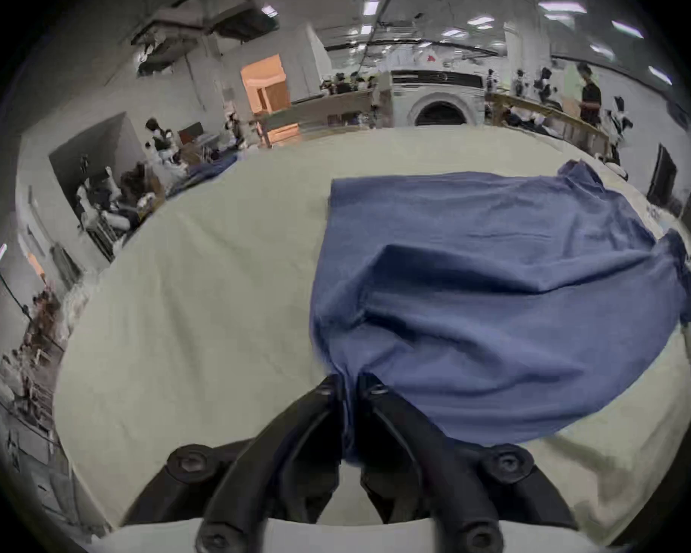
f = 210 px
Q: Work out whether pixel (x=409, y=99) or pixel (x=383, y=210) is the more distant one. Tell me briefly.
A: Looks like pixel (x=409, y=99).
Q: Let me know the depth of pixel (x=383, y=276). Tell me briefly.
A: It's roughly 6.1 in from the lens.
Q: What's the distance to pixel (x=403, y=370) from the camera position? Tell me briefly.
A: Estimated at 4.5 in.
Q: How much distance separates the camera from pixel (x=198, y=161)? Tell me briefly.
A: Roughly 120.8 in.
Q: How much distance separates the camera from pixel (x=253, y=403)? Tell me briefly.
A: Pixel (x=253, y=403) sits about 5.0 in away.
Q: How far into the scene is pixel (x=354, y=94), counting from the camera? Tell me briefly.
A: It's 36.9 in away.
